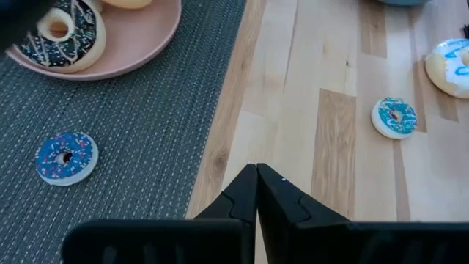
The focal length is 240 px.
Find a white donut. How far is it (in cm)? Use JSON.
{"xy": [447, 61], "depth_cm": 28.7}
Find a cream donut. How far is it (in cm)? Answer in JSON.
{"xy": [64, 54], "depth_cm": 23.1}
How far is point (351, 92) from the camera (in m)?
0.290
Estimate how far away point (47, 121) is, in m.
0.236
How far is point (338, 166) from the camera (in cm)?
25.0
